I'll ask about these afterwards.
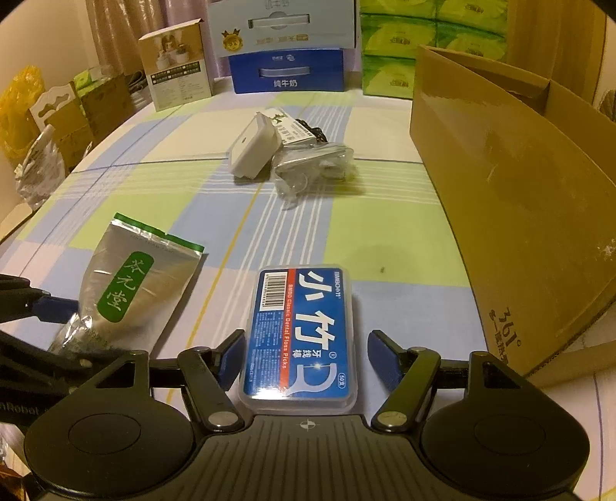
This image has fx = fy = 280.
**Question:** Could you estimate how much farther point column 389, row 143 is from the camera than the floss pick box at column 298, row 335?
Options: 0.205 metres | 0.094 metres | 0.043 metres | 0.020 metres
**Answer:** 0.205 metres

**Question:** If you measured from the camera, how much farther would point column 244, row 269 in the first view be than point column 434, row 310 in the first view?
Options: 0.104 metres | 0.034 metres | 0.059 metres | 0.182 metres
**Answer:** 0.034 metres

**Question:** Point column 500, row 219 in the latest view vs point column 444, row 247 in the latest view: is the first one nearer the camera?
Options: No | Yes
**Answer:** Yes

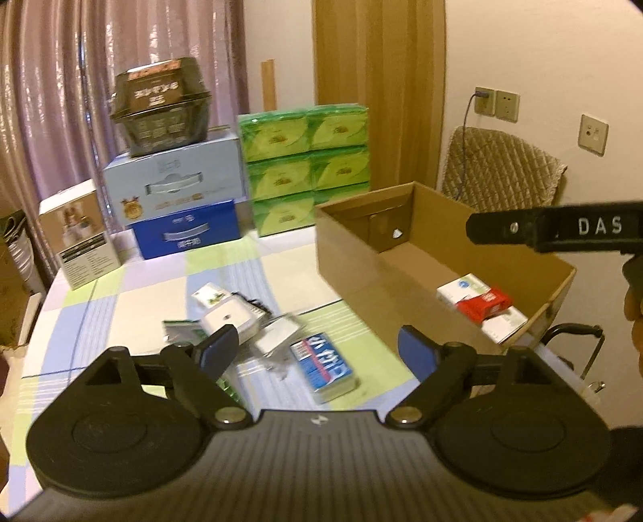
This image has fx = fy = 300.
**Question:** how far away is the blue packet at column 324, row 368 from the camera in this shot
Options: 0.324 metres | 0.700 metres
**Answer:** 0.324 metres

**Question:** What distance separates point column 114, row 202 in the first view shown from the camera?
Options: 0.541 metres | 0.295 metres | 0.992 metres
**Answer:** 0.295 metres

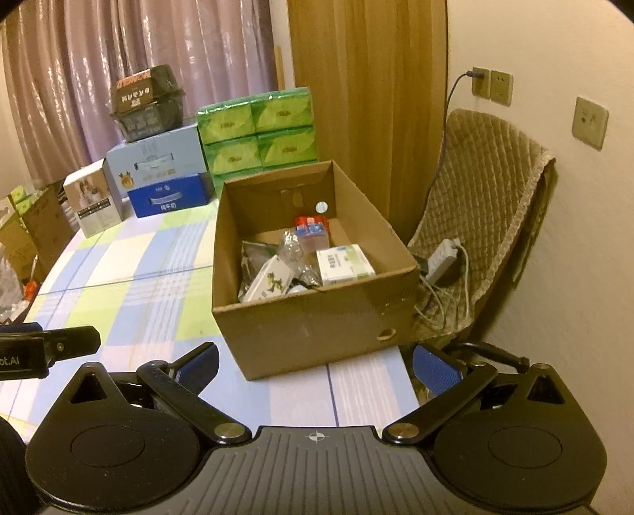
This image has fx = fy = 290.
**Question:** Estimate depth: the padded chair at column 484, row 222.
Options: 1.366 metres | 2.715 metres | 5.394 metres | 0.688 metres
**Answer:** 0.688 metres

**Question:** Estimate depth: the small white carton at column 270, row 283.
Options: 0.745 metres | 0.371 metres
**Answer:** 0.371 metres

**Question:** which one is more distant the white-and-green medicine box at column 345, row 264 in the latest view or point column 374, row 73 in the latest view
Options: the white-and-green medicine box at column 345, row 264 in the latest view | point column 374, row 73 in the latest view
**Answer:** point column 374, row 73 in the latest view

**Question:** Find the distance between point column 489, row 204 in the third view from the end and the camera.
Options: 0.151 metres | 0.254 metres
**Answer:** 0.151 metres

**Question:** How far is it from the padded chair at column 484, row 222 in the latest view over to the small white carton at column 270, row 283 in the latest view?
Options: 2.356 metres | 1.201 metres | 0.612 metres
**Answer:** 0.612 metres

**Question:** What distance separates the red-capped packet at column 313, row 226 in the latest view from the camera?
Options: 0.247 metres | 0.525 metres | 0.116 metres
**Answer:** 0.525 metres

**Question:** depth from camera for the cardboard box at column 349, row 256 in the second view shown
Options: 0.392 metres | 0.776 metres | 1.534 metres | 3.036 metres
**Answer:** 0.392 metres

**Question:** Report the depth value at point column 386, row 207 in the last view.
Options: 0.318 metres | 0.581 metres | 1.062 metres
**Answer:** 1.062 metres

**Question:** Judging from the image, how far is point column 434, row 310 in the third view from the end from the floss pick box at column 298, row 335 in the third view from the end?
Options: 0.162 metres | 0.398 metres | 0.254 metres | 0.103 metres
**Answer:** 0.103 metres

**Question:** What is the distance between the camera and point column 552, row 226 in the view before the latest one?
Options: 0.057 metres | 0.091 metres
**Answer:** 0.091 metres

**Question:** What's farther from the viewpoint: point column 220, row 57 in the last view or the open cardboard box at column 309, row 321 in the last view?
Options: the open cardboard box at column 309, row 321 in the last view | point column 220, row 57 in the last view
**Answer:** point column 220, row 57 in the last view

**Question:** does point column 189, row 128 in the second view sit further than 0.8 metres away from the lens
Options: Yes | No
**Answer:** No

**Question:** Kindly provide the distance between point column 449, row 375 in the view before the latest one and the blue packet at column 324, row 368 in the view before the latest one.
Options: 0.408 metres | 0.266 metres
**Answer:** 0.266 metres

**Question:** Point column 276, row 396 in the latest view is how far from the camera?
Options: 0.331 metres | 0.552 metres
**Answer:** 0.331 metres

